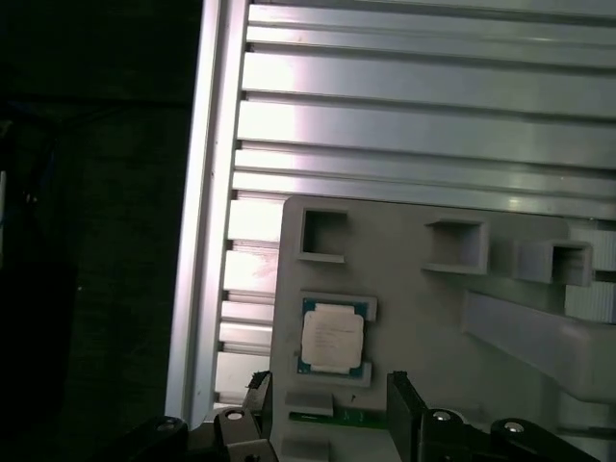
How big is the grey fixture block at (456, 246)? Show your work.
Real span ≈ 3.7 cm
Edge pixels: (454, 273), (459, 216)
Apparent span = √((459 − 454)² + (273 − 216)²) = 57 px
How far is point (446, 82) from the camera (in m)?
0.298
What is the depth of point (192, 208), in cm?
30.0
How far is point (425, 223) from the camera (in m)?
0.286
